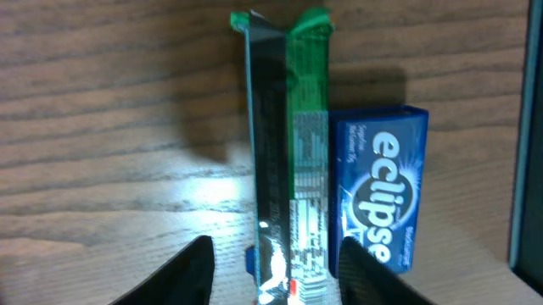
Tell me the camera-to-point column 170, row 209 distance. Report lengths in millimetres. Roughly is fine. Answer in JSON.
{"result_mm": 132}
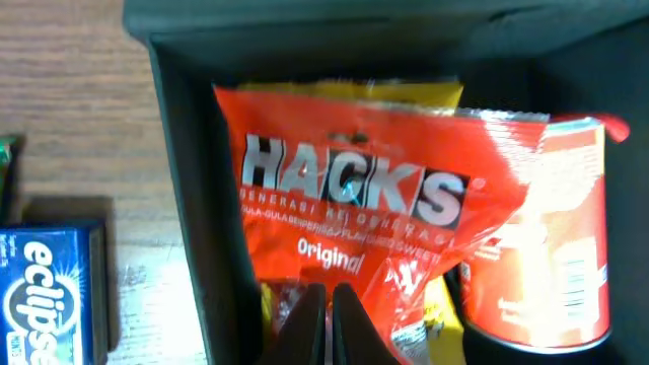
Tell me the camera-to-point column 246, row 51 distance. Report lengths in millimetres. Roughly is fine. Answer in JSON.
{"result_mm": 119}
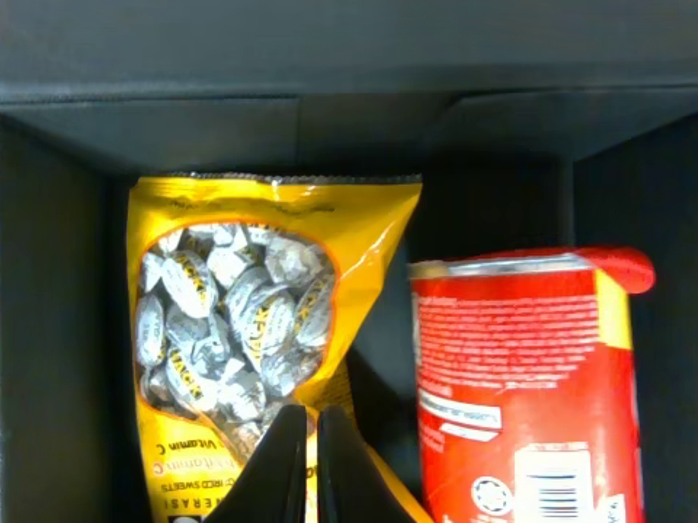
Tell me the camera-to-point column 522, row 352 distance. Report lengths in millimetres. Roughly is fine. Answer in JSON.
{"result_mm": 127}
